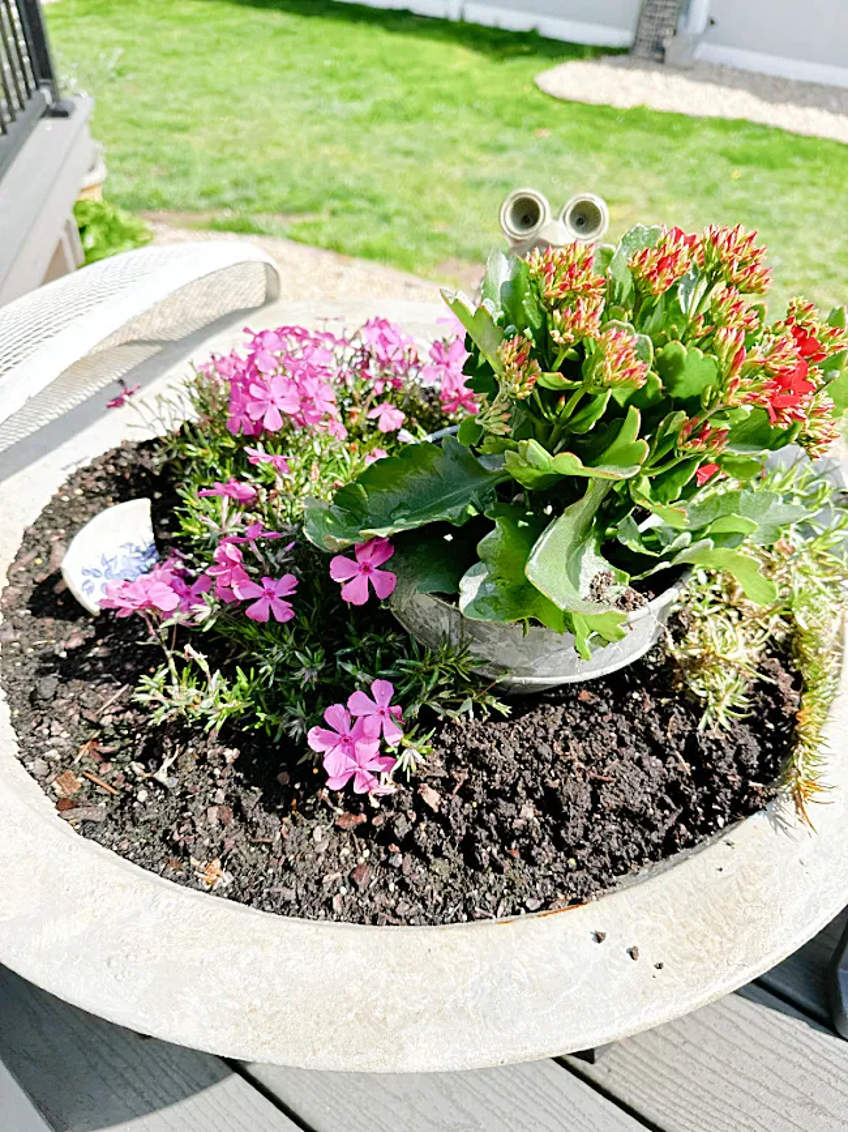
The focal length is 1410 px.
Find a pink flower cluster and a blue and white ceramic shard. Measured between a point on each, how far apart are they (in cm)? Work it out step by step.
Pink flower cluster: at (282, 383), depth ≈ 86.1 cm
Blue and white ceramic shard: at (110, 551), depth ≈ 86.3 cm
Offset across the image ≈ 14.7 cm
Depth offset = 86.3 - 86.1 = 0.2 cm
Straight-line distance = sqrt(offset across the image^2 + depth offset^2) = sqrt(14.7^2 + 0.2^2) = 14.7 cm
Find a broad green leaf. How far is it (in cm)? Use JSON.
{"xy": [403, 494], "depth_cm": 74.1}
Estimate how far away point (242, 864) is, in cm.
72.4
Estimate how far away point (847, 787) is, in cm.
74.7
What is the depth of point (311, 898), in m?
0.71
